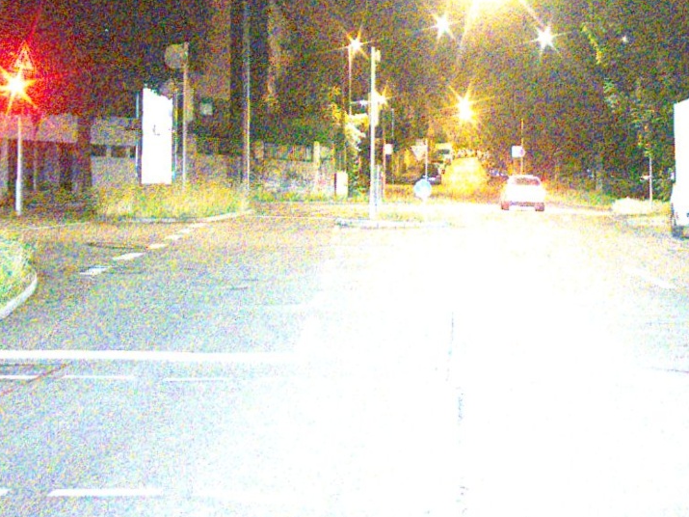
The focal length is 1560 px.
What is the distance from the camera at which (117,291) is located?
63.0 ft

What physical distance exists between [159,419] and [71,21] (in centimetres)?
4173

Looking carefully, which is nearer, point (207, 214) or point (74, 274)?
point (74, 274)

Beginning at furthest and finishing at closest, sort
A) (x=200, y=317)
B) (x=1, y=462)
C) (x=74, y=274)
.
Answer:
(x=74, y=274) > (x=200, y=317) > (x=1, y=462)

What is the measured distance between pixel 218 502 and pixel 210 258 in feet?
60.7

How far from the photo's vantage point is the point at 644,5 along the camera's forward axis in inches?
1670

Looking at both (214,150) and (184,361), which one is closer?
(184,361)

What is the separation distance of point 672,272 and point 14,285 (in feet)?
36.4

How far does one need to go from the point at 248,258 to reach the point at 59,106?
30232 millimetres

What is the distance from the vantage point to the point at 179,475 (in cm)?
801

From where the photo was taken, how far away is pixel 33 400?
10.6 metres

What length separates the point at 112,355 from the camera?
1293cm

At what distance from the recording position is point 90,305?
1745 cm

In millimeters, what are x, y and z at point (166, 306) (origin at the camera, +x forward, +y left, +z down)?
(17259, 1920, 480)

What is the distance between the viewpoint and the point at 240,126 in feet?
264

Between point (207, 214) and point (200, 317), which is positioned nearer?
point (200, 317)

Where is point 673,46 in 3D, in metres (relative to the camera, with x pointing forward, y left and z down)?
(44.86, -9.63, -5.92)

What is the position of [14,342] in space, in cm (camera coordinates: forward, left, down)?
(1404, 286, 69)

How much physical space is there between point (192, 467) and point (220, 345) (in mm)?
5514

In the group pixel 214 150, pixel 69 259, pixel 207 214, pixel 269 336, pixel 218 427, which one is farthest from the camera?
pixel 214 150

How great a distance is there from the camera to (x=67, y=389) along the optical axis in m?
11.1

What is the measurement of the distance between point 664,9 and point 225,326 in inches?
1117

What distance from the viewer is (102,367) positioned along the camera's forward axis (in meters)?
12.3
